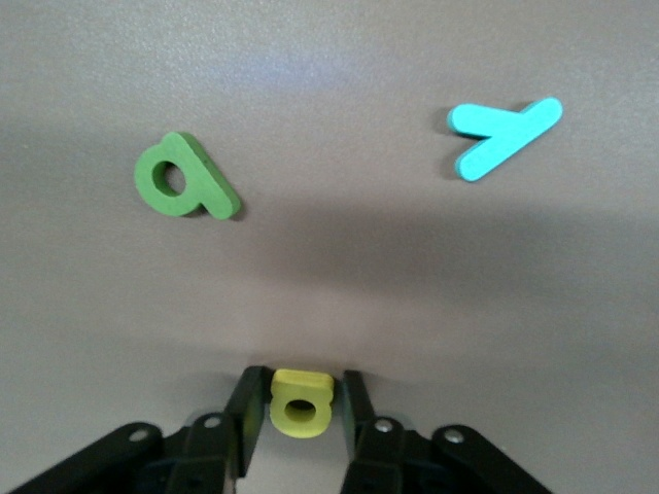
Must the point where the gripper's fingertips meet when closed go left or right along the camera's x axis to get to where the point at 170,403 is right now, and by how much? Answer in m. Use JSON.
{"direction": "left", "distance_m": 0.055}

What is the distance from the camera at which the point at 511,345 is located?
148 millimetres

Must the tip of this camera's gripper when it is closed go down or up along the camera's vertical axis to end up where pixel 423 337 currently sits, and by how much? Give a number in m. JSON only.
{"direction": "up", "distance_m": 0.027}

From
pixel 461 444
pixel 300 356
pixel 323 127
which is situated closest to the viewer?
pixel 461 444

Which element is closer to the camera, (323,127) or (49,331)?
(323,127)

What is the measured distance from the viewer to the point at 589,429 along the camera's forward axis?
0.156 meters

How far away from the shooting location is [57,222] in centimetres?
14.3

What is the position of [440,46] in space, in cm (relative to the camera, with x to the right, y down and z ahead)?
(3.4, -6.3, 12.4)

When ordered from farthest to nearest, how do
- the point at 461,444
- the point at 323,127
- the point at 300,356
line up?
the point at 300,356 → the point at 323,127 → the point at 461,444

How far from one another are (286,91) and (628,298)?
0.140m

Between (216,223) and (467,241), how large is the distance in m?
0.088

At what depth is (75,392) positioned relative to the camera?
6.32 inches

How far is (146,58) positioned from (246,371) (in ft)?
0.379

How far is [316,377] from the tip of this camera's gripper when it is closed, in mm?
17

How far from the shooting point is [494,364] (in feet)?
0.493

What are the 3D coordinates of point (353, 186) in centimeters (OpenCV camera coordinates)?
(0.7, -2.1, 13.6)

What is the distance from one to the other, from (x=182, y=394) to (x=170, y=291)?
4.4 centimetres

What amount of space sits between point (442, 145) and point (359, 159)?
1.08 inches

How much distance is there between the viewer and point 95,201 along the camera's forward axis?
0.140m

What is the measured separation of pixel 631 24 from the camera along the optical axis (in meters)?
0.120

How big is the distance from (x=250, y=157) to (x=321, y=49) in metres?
0.041

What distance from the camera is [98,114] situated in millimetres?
133

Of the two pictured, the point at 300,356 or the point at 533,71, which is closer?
the point at 533,71

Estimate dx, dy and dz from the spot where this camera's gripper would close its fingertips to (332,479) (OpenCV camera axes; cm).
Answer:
(1.1, 3.8, 0.3)

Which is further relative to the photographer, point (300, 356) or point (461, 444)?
point (300, 356)

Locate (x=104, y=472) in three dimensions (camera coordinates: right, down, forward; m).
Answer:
(-0.055, 0.055, 0.096)

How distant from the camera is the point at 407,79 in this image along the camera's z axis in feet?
0.415
